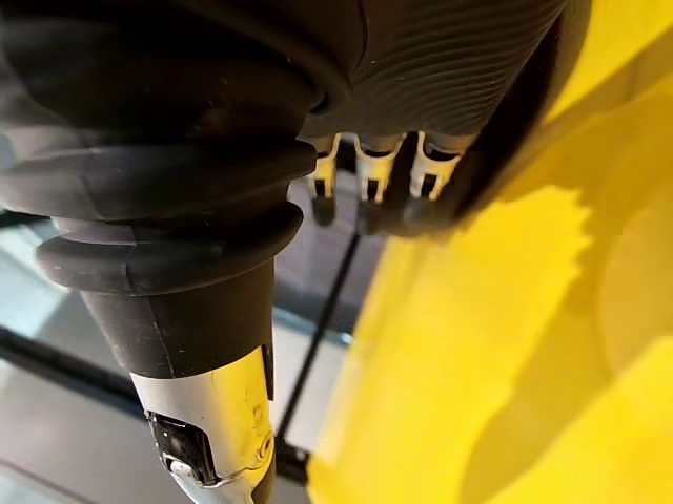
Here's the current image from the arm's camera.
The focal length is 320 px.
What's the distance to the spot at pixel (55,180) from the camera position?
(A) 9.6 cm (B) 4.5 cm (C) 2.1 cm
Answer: B
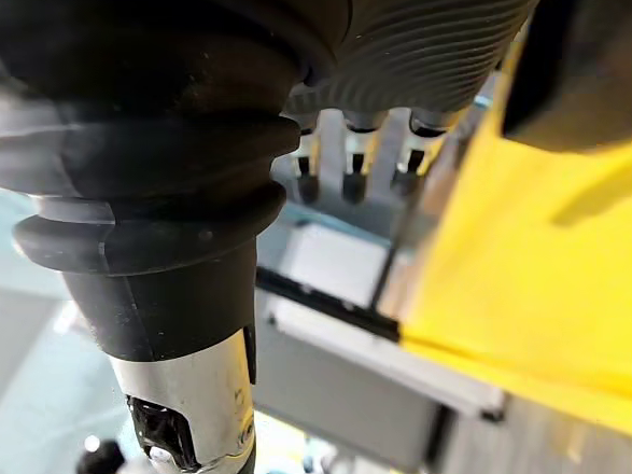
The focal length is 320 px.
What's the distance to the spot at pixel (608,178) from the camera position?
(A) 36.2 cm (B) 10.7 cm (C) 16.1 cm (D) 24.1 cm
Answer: C
